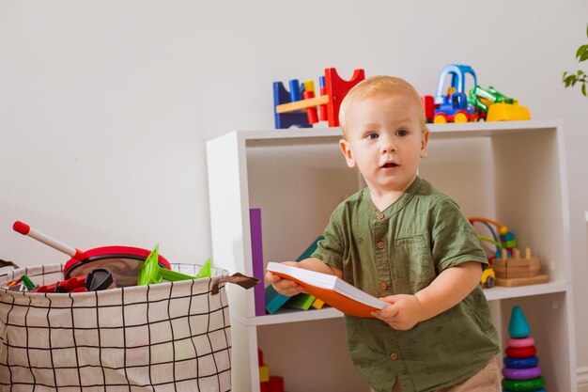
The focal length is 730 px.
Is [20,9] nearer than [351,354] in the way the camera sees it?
No

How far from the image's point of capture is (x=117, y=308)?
1.15 metres

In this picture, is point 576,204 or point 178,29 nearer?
point 178,29

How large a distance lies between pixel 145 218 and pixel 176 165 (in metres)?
0.15

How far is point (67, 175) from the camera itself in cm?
172

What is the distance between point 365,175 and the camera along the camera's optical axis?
1.19 m

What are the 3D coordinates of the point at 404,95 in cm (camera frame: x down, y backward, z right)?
(-16, -117, 18)

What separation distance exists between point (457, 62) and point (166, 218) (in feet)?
3.00

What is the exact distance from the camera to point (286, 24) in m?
1.89

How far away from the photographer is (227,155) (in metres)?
1.63

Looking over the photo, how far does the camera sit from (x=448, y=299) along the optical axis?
1.10 metres

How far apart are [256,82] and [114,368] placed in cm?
93

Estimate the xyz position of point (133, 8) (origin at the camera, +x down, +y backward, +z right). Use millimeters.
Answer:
(-450, -1767, -386)

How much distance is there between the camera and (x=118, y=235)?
5.78 ft

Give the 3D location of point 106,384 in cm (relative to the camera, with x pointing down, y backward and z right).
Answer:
(30, -116, -30)

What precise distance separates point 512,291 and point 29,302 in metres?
1.11

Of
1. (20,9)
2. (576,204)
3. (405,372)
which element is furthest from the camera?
(576,204)

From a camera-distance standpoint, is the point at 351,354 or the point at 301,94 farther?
the point at 301,94

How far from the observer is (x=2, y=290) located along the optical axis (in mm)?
1174

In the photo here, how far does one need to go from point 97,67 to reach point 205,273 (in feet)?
2.11

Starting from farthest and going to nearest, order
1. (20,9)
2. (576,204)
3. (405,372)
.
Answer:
(576,204)
(20,9)
(405,372)

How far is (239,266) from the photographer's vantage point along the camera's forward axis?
160 cm

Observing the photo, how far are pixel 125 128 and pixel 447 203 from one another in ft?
2.98
